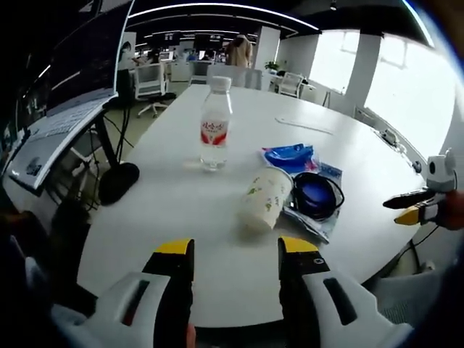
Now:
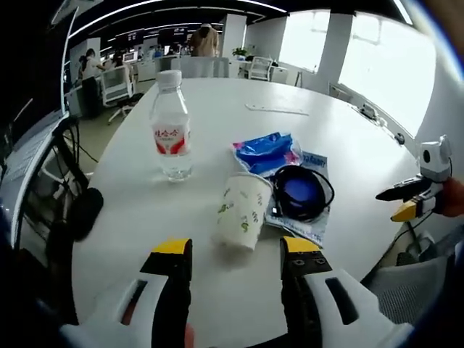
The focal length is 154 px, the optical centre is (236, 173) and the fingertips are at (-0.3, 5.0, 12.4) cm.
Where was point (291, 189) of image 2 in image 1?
[307, 190]
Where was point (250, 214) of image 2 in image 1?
[273, 198]
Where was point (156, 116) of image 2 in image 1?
[206, 111]
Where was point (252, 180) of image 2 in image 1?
[278, 173]
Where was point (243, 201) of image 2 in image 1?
[269, 187]
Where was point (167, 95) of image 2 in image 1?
[218, 95]
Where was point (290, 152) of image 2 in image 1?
[310, 162]
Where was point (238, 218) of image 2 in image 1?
[263, 199]
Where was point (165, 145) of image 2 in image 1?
[209, 136]
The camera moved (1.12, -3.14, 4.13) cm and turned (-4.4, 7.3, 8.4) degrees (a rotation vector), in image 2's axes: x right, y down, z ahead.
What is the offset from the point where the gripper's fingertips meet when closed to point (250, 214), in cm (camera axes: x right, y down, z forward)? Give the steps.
Match in image 1: (273, 198)
Lens distortion: small
Without the rotation = (273, 198) rotated by (4.4, -7.3, -8.4) degrees = (255, 182)
Shift in y = 182 - 214 = -32 px
Pixels from centre = 182 - 173 = 9 px
Depth = (focal length * move down - pixels from centre * move ahead) / shift = (154 * (-3.14) - 9 * 4.13) / (-32) = (-483.56 - 37.17) / (-32) = -520.73 / (-32) = 16.3 cm
Right of the camera ≈ 1.5 cm
Down from the camera ≈ 4.5 cm
From the fingertips = (right, down, depth) - fingertips = (1.5, 4.5, 16.3) - (-0.3, 5.0, 12.4) = (1.8, -0.5, 3.9) cm
Between the fingers? no
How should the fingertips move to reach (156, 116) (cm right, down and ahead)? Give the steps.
Match in image 1: (206, 111)
Lens distortion: too large to triangulate
Depth by eye ≈ 16.0 cm
Right of the camera ≈ -9.7 cm
Down from the camera ≈ -6.9 cm
From the fingertips = (right, down, depth) - fingertips = (-9.7, -6.9, 16.0) - (-0.3, 5.0, 12.4) = (-9.4, -11.9, 3.6) cm
Between the fingers? no
